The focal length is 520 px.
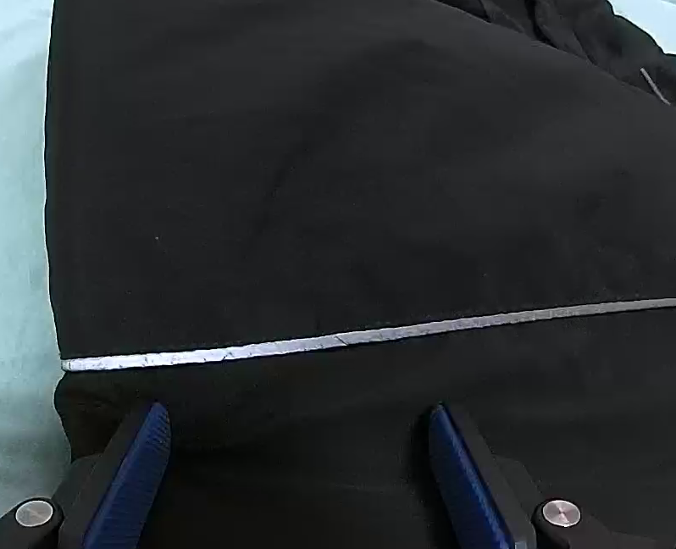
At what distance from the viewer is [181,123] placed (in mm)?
125

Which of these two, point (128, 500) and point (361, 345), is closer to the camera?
point (128, 500)

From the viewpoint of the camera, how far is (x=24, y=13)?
0.185 m

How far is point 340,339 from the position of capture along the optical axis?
0.116 m

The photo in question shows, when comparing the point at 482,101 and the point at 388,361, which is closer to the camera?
the point at 388,361

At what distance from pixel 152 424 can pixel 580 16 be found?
0.332 m

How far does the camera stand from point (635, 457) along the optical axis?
123mm

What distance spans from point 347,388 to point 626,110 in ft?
0.518

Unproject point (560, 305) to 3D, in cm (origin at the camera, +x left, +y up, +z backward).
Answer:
(-6.2, -0.9, -13.7)

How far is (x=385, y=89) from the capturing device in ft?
0.471

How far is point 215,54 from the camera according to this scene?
0.136m

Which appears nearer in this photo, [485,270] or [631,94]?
[485,270]

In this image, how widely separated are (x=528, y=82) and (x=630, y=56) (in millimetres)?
190

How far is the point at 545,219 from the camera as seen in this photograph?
0.468 feet

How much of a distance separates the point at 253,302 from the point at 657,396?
0.121 m

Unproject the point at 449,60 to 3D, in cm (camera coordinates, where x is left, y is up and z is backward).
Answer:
(-3.6, 6.7, -15.4)

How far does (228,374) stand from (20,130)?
0.378 feet

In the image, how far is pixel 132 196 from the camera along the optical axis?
0.378 feet

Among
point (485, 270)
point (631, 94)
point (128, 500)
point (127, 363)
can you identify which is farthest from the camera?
point (631, 94)

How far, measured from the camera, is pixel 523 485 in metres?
0.084

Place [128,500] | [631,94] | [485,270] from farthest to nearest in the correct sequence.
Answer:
1. [631,94]
2. [485,270]
3. [128,500]

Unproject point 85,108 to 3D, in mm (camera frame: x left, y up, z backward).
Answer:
(66, 44, -121)

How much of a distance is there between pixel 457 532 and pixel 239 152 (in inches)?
3.86
